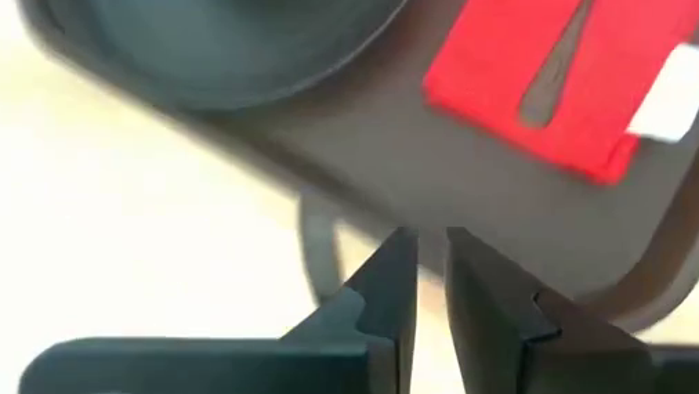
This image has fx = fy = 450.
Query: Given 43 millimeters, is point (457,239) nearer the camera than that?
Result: No.
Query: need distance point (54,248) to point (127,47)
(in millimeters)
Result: The actual distance between point (54,248) and point (127,47) is close to 146 millimeters.
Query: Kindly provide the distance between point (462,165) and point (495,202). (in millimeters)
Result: The vector from point (462,165) to point (495,202) has a length of 29 millimeters.
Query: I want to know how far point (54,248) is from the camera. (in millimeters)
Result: The z-distance from the camera to point (54,248) is 323 millimeters.
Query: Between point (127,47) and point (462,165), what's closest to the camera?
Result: Of the two, point (127,47) and point (462,165), the one nearest the camera is point (462,165).
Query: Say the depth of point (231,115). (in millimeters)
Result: The camera's distance to point (231,115) comes out to 283 millimeters.
